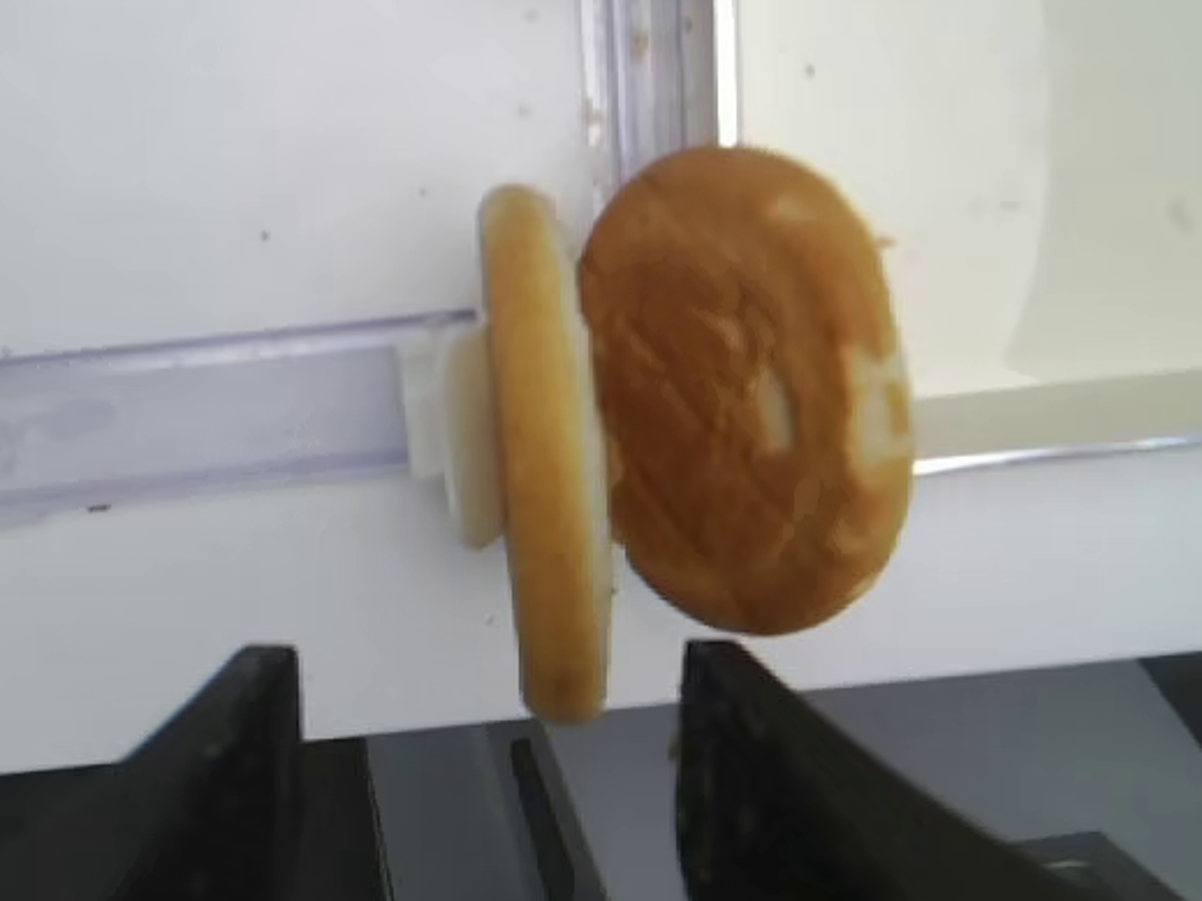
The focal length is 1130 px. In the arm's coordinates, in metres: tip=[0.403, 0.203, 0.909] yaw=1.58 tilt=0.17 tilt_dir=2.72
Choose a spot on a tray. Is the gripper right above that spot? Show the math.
Tray: pixel (1036, 239)
Going straight down, the gripper lands at: (455, 522)
Error right in the picture ≈ 0.133 m
Error up in the picture ≈ 0.045 m
Picture right, in the arm's axes = (cos(yaw), sin(yaw)) = (cos(1.58), sin(1.58)) = (-0.009, 1.000)
Picture up, in the arm's axes = (-sin(yaw), cos(yaw)) = (-1.000, -0.009)
Move = error right × picture right + error up × picture up = 0.133 × (-0.009, 1.000) + 0.045 × (-1.000, -0.009) = (-0.046, 0.133) m
Target = tip + move = (0.403, 0.203) + (-0.046, 0.133) = (0.357, 0.336) m
Distance to move = √((-0.046)² + 0.133²) = 0.141 m
Lined up (within 0.02 m)? 0.141 ≥ 0.02, so no
